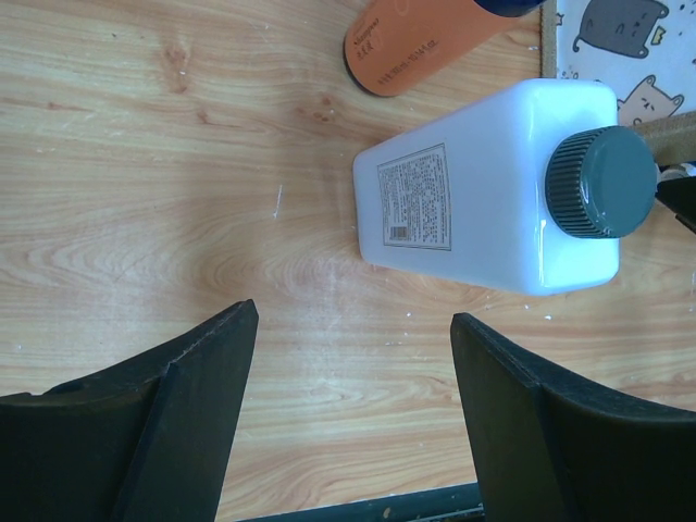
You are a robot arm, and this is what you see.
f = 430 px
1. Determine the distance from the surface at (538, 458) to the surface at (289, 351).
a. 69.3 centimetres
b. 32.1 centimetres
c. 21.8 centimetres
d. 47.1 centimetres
c
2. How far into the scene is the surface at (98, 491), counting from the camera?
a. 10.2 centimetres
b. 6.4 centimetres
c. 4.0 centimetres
b
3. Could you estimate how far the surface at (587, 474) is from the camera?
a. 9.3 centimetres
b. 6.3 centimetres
b
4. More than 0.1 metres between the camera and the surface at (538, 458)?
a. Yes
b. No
b
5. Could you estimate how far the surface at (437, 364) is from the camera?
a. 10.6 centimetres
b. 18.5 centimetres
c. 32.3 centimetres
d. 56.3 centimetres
c
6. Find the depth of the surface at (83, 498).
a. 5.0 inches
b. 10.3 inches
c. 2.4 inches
c
